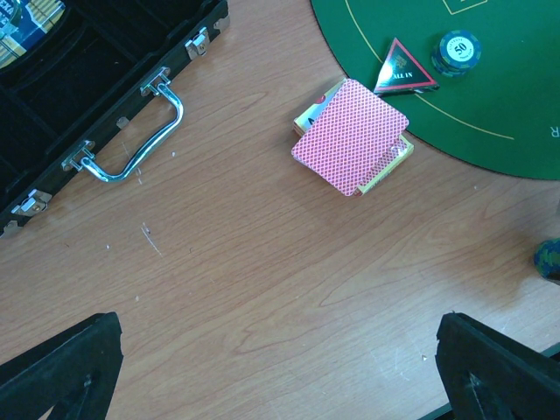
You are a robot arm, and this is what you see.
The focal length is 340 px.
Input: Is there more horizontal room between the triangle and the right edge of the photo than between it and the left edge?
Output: no
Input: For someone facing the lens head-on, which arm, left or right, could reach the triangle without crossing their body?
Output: left
